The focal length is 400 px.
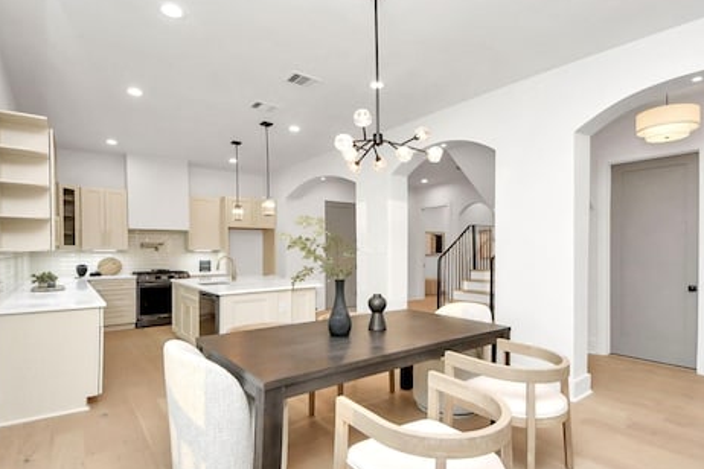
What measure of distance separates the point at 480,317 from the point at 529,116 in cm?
186

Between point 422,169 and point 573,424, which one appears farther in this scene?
point 422,169

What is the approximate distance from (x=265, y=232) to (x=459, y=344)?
6.17 metres

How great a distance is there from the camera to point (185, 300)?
531 cm

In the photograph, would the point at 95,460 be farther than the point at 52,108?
No

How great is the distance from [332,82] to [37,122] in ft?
7.82

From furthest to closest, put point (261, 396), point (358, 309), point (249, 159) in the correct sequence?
point (249, 159)
point (358, 309)
point (261, 396)

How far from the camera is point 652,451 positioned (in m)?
2.49

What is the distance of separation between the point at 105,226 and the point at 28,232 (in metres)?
3.39

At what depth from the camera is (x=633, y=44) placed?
3.00 metres

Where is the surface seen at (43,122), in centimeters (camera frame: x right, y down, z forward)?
(-234, -85, 305)

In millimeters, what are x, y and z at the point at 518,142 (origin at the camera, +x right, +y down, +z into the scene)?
(1540, -848, 3719)

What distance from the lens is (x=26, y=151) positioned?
2990mm

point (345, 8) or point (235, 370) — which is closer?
point (235, 370)

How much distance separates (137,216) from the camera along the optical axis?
658cm

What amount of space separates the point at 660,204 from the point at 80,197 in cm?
770

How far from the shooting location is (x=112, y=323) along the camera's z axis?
610 centimetres

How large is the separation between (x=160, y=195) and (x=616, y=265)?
22.1 ft

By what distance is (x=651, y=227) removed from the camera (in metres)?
4.45

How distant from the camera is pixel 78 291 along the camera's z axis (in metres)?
4.18

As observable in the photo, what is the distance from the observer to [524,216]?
3646 millimetres

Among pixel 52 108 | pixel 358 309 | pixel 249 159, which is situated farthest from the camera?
pixel 249 159

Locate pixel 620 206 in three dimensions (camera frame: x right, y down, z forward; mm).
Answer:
(3141, -326, 4694)
